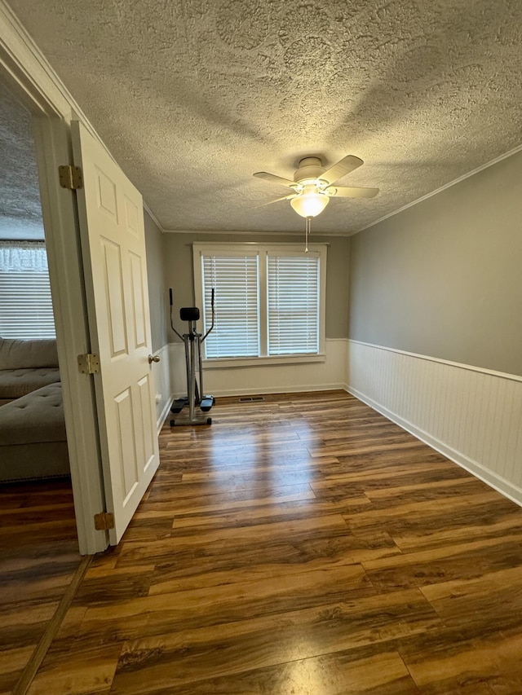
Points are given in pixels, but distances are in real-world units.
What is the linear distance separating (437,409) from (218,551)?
2268mm

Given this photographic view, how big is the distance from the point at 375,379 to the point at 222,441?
2.15 m

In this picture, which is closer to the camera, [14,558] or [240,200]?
[14,558]

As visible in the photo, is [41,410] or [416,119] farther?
[41,410]

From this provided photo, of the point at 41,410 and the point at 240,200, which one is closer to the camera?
the point at 41,410

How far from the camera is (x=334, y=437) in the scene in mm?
2861

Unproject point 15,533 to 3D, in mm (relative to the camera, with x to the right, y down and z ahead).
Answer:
(-1491, 1127, 1667)

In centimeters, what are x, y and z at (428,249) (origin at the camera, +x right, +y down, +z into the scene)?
(163, -95, 268)

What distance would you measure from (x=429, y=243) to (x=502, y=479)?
2.09 metres

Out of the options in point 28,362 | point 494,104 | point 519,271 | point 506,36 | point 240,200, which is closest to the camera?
point 506,36

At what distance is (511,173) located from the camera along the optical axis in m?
1.93

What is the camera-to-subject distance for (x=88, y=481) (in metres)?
1.46

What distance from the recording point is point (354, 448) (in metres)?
2.64

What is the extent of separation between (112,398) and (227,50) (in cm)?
170

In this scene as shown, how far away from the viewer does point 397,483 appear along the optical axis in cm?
212

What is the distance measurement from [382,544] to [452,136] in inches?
100

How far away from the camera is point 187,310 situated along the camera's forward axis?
126 inches

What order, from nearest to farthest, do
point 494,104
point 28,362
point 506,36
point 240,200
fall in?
point 506,36, point 494,104, point 240,200, point 28,362

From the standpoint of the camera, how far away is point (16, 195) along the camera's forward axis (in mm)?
2555

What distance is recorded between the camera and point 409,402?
299 cm

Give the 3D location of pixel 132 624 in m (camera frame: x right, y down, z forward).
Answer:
(-0.55, 1.19, 1.18)

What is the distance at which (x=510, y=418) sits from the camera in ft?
6.47

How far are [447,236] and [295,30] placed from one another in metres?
2.09
